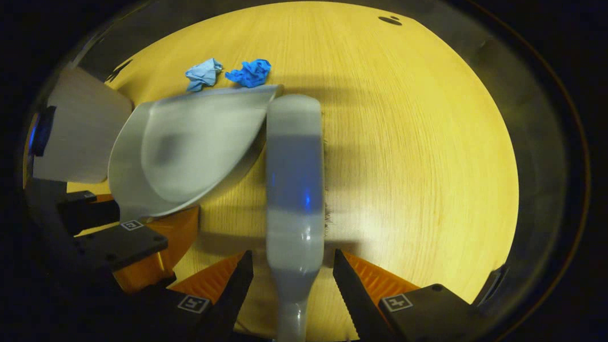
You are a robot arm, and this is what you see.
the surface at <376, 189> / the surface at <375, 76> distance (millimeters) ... 150
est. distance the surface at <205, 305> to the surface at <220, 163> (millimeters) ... 134
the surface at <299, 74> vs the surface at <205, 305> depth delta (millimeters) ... 128
